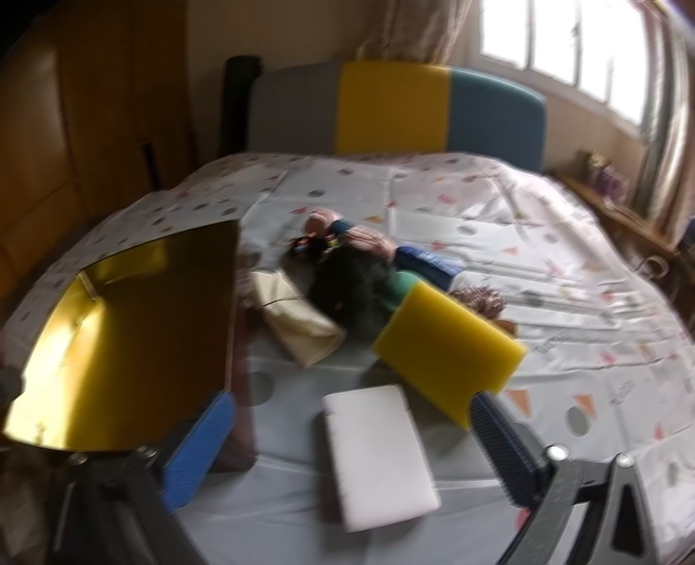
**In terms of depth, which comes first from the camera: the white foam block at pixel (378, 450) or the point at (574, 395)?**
white foam block at pixel (378, 450)

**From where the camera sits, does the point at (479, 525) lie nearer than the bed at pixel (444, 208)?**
Yes

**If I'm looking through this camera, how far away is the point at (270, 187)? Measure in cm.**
55.9

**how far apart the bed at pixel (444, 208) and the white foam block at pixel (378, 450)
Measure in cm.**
45.2

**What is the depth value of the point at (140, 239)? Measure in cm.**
42.7

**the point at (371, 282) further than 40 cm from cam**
No

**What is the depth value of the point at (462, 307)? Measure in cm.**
19.2

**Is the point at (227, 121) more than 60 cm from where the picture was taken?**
Yes

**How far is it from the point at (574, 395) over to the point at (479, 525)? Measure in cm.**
16.1

